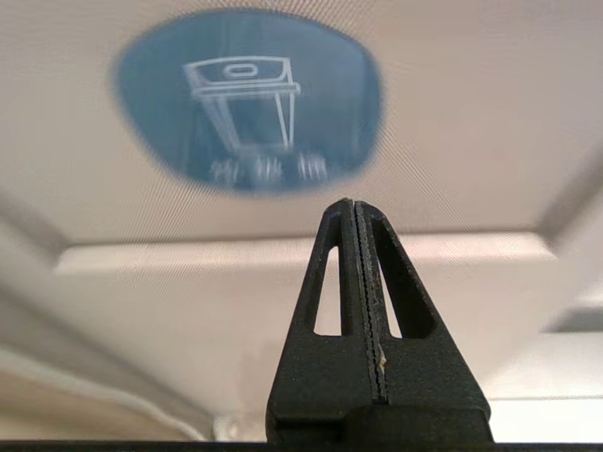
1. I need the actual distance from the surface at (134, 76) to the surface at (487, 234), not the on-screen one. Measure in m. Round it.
Roughly 0.21 meters.
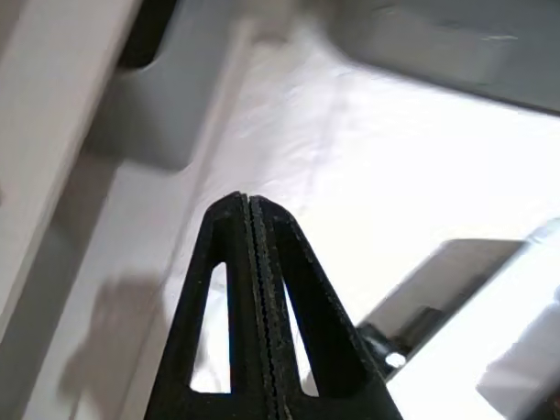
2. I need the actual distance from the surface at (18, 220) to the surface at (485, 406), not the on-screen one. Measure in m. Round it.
Roughly 0.39 meters.
